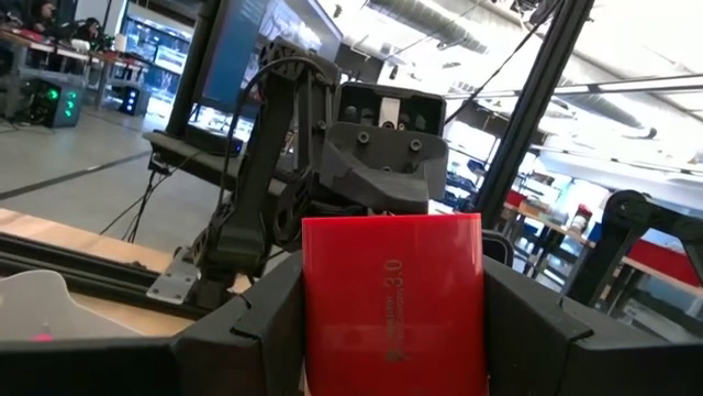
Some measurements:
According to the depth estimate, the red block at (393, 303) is 8.3 cm from the camera.
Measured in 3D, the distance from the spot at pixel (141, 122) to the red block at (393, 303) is 588.9 cm.
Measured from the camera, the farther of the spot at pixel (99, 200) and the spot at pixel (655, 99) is the spot at pixel (655, 99).
